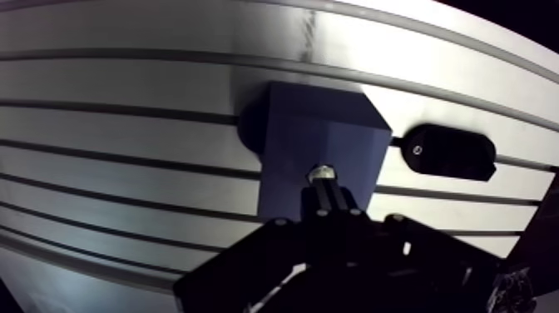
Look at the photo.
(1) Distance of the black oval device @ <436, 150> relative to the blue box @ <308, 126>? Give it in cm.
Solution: Straight line: 14.0 centimetres.
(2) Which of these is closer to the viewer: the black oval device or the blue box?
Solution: The nearer one is the blue box.
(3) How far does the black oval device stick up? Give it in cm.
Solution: It's 3.3 centimetres tall.
